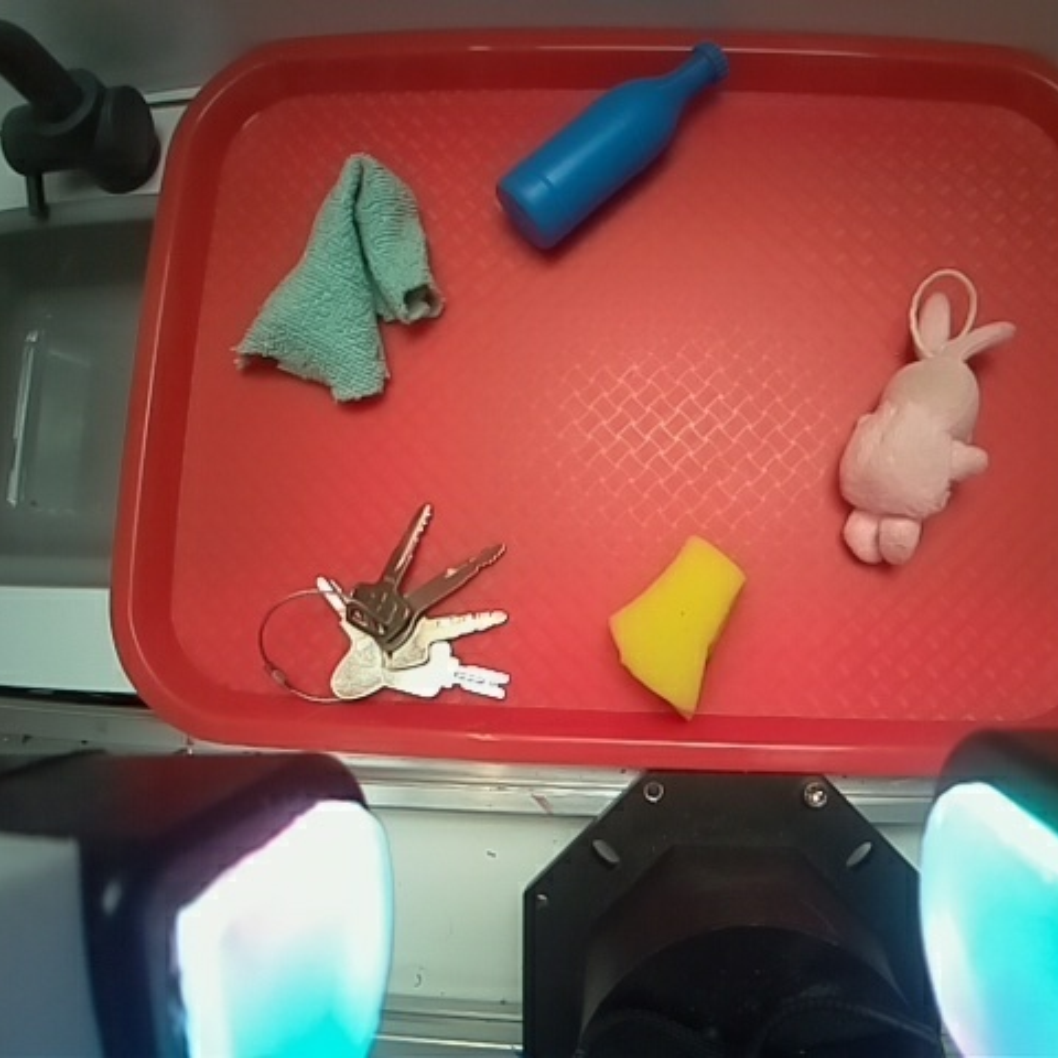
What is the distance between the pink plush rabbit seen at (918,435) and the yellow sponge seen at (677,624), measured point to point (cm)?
11.9 centimeters
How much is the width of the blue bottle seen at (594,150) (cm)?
3.4 centimeters
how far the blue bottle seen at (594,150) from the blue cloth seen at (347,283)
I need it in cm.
11.8 centimeters
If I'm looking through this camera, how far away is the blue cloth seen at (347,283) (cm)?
30.4 centimeters
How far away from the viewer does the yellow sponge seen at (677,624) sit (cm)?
28.4 centimeters
